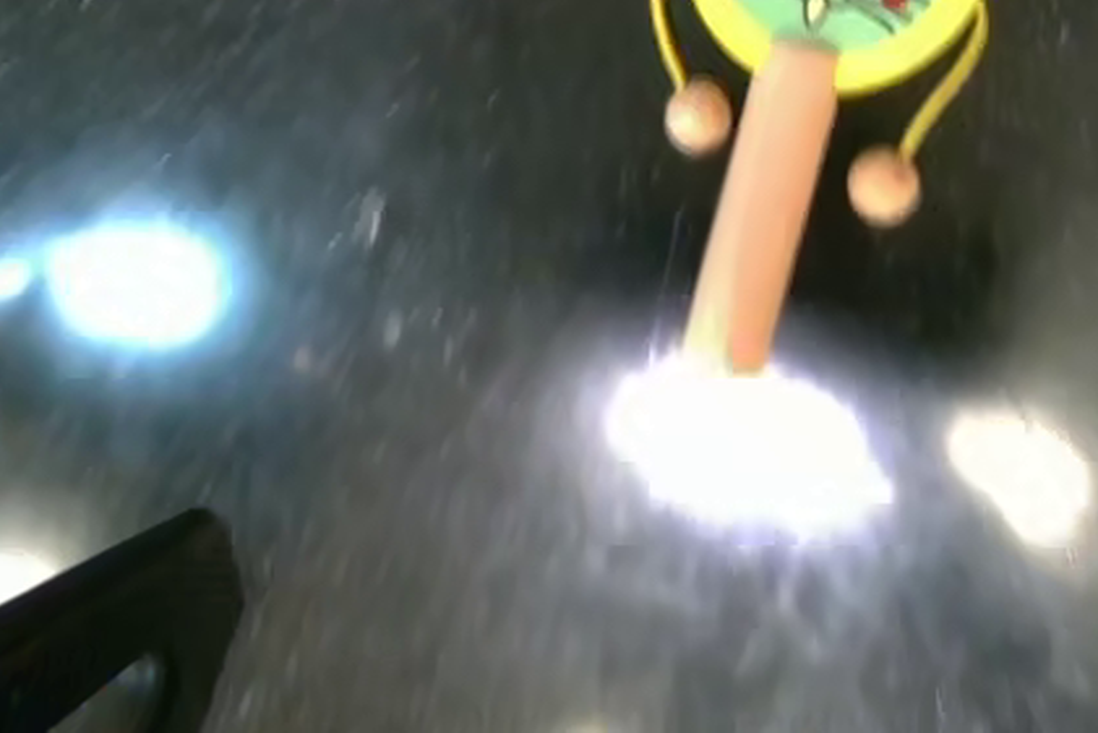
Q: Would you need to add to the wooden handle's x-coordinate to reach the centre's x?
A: no
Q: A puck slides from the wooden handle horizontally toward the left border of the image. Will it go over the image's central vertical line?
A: yes
